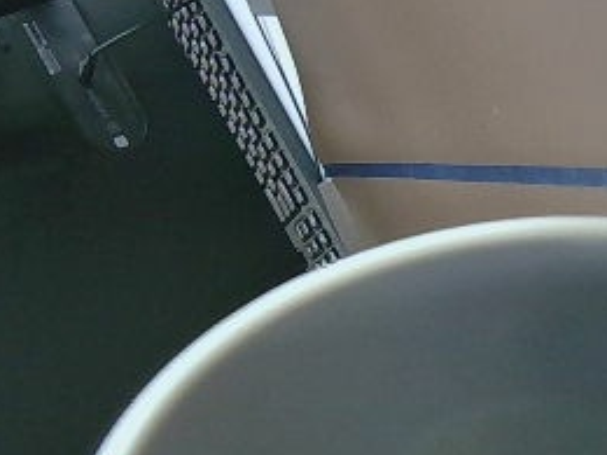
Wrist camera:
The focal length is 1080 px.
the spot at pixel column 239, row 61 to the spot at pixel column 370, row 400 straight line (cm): 66
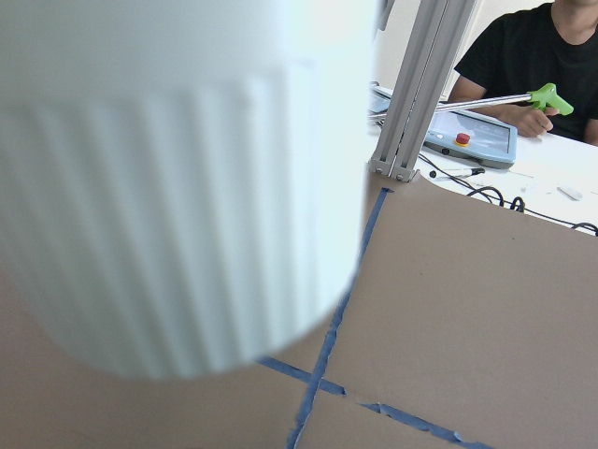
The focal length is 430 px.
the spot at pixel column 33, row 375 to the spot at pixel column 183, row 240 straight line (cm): 30
